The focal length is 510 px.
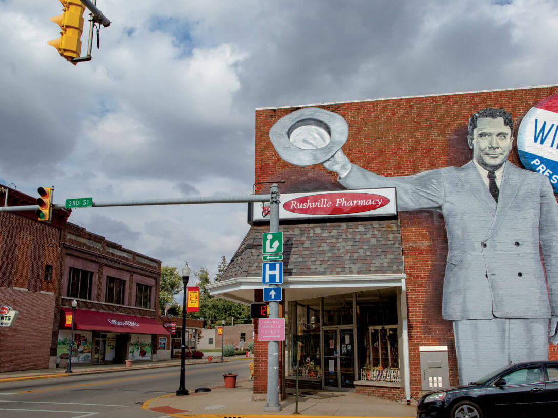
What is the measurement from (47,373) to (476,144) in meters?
26.2

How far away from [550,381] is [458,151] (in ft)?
27.1

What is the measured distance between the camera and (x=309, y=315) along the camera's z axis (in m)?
18.6

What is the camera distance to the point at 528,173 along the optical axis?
1546cm

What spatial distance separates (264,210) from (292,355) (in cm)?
563

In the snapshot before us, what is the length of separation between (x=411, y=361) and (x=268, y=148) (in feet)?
27.8

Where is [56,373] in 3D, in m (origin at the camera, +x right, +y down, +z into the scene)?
(-12.75, 9.47, 29.59)

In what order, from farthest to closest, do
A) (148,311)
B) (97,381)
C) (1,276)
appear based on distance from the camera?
(148,311)
(1,276)
(97,381)

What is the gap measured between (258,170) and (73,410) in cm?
921

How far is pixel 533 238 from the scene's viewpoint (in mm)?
14793

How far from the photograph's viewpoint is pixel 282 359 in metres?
14.9

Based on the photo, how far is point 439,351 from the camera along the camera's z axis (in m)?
14.4

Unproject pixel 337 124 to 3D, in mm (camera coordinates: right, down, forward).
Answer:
(2023, -2900, 17390)

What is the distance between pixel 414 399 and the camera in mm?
14166

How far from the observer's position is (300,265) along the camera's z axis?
15.0 meters

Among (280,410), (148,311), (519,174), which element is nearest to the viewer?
(280,410)

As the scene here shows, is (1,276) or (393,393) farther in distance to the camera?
(1,276)

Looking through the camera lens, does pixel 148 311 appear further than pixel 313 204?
Yes

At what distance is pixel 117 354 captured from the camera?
4297 cm

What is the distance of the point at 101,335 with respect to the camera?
4050 centimetres

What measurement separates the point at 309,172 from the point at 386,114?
10.6ft

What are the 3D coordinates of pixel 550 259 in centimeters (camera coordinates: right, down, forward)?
(808, 149, 1466)

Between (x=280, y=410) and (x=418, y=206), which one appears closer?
(x=280, y=410)
